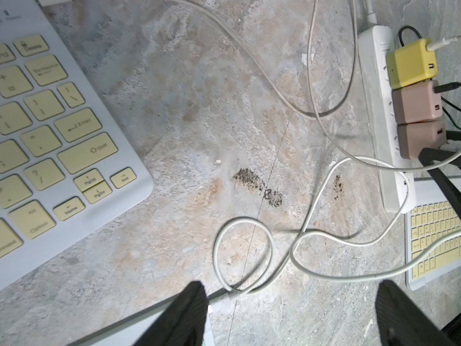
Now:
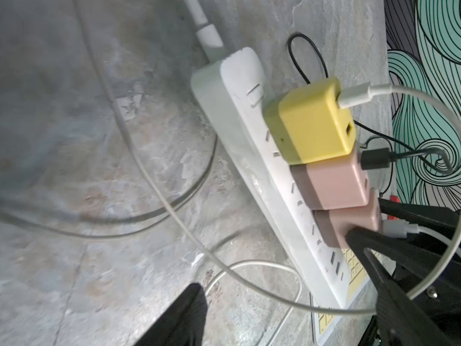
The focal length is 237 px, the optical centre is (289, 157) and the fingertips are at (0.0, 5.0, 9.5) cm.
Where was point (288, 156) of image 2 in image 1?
[392, 82]
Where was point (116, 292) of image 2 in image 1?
[294, 160]
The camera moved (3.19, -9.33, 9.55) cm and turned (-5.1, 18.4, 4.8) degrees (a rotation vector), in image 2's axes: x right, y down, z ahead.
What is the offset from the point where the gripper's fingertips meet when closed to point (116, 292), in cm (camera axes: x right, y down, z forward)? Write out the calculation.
Match in image 1: (294, 160)
Lens distortion: small
With the camera's turn undone = (294, 160) rotated by (5.1, -18.4, -4.8) degrees = (215, 141)
Shift in y = 141 - 292 = -151 px
Pixels from centre = 141 - 157 = -16 px
Depth = (focal length · move down - pixels from centre · move ahead) / shift = (237 · (-9.33) - (-16) · 9.55) / (-151) = (-2211.21 - (-152.8)) / (-151) = -2058.41 / (-151) = 13.6 cm
Right of the camera ≈ -10.0 cm
Down from the camera ≈ 7.3 cm
From the fingertips = (right, down, depth) - fingertips = (-10.0, 7.3, 13.6) - (0.0, 5.0, 9.5) = (-10.0, 2.3, 4.1) cm
Would the fingertips close on that exact spot? no
